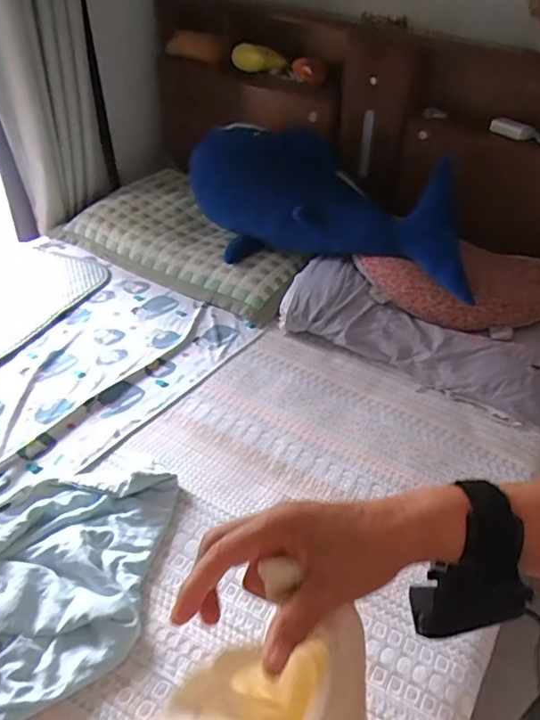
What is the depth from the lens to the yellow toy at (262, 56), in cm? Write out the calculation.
Edge pixels: (230, 54), (287, 66)
Actual size parallel to the image plane ≈ 15.5 cm
Size in the image = √((287 − 230)² + (66 − 54)²) = 58 px
Focal length ≈ 530 px
Distance from the camera = focal length × actual size ÷ size in the image = 530 × 15.5 ÷ 58 = 141.6 cm
